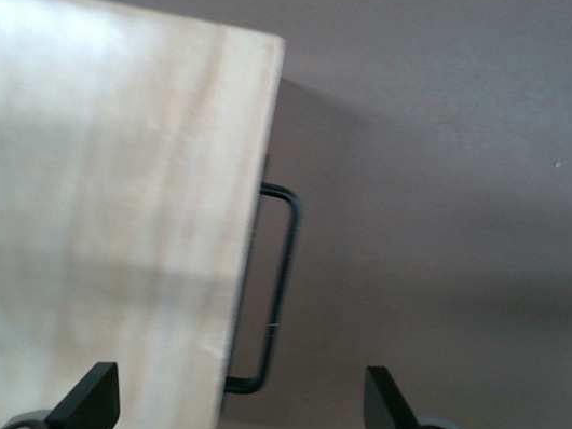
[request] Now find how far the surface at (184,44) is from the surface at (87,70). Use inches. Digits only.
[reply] 2.1
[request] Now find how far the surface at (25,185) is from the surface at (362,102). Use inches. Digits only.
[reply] 12.5
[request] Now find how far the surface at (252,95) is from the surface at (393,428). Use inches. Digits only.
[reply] 6.7
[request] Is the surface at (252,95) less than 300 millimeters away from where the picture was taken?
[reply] Yes.
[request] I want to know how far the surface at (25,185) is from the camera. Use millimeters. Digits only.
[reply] 229
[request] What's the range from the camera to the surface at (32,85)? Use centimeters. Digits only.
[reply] 21.7
